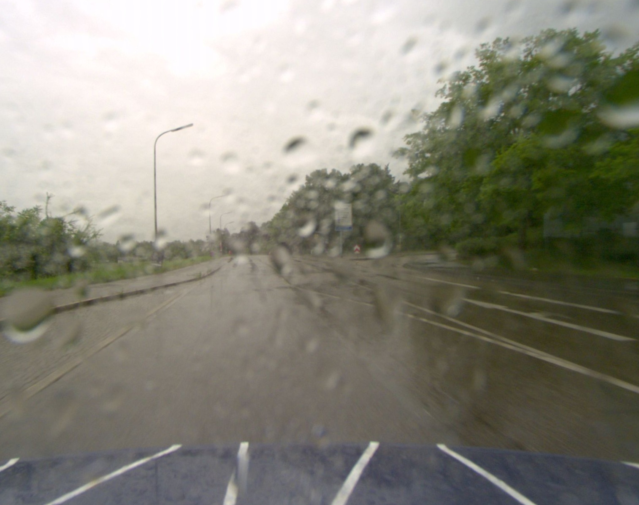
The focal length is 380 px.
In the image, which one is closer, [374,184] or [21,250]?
[21,250]

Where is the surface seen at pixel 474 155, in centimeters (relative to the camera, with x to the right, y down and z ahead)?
(813, -538, 2334)

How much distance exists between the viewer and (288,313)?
8.84 metres

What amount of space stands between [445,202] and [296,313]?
16.7m

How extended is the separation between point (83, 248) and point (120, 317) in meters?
14.7

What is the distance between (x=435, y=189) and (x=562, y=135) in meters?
6.05

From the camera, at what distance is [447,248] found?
53692 mm

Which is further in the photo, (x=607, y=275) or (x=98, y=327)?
(x=607, y=275)

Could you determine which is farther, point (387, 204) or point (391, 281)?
point (387, 204)

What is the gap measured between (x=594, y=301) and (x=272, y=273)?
1391 centimetres

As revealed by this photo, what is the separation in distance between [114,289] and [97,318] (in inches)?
199

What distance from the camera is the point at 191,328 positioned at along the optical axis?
25.4 ft

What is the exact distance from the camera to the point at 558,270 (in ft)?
59.9

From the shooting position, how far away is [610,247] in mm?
28519

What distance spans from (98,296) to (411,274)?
42.8 ft

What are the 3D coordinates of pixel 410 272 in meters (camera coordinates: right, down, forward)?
(4.00, 0.94, 19.50)

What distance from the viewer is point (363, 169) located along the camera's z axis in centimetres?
6878

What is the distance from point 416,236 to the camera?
68214 mm

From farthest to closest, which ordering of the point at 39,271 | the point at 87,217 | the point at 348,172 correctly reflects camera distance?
the point at 348,172 → the point at 87,217 → the point at 39,271

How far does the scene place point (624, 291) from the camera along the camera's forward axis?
11.4 m

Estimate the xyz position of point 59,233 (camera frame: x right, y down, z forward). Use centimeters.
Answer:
(-1370, -99, 1786)

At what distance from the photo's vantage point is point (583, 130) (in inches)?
814

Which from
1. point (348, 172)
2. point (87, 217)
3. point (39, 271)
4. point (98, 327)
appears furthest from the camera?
point (348, 172)
